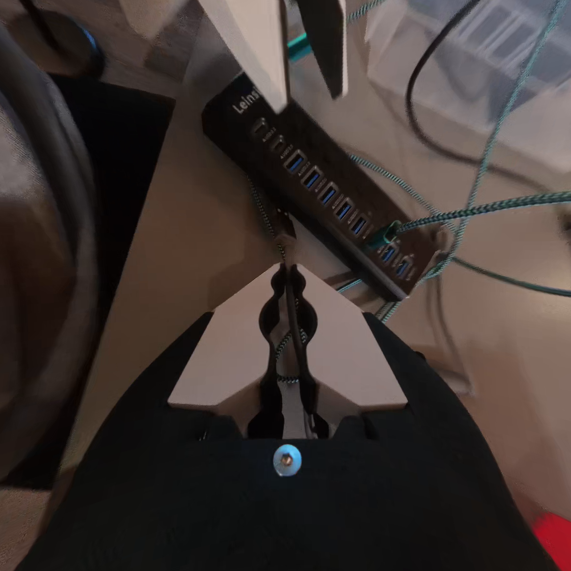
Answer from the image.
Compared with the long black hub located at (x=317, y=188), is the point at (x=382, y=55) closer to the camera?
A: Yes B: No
B
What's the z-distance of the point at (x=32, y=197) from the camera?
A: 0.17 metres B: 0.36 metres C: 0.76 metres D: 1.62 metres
A
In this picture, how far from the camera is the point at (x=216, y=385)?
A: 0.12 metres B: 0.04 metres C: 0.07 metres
C
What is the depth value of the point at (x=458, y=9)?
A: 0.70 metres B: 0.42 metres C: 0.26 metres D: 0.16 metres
D
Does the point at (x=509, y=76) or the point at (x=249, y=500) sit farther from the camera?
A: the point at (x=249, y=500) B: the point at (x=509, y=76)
B
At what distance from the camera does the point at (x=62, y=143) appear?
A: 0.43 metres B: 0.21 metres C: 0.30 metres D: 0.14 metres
B
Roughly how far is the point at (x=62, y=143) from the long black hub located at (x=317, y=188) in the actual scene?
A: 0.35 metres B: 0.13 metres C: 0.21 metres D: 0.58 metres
C
